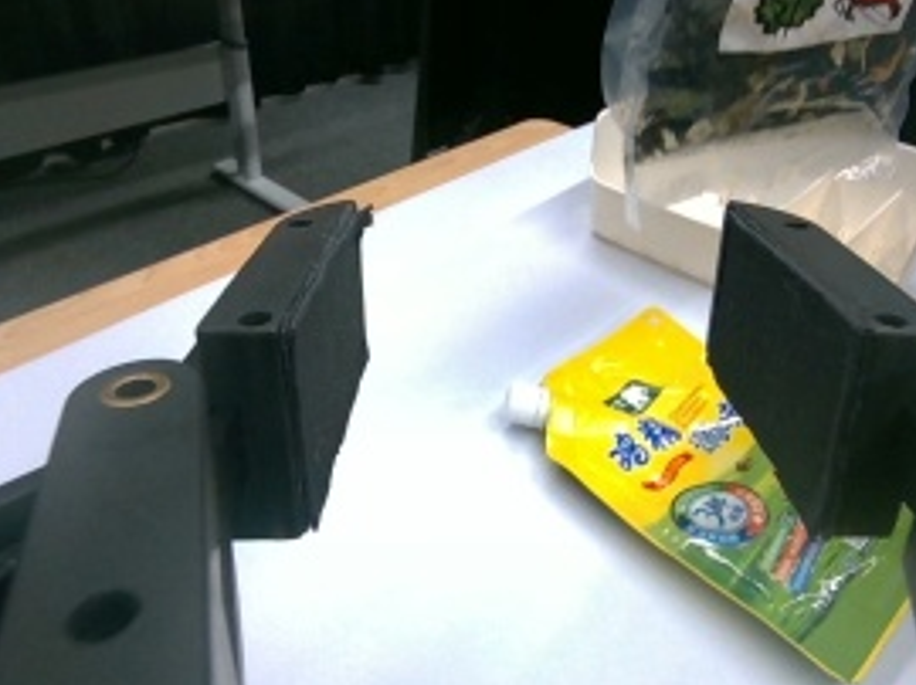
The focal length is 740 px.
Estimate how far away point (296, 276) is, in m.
0.089
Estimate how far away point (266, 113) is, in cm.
249.7
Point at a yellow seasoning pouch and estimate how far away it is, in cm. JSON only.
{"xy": [646, 435], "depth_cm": 38.3}
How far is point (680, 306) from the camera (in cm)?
50.3
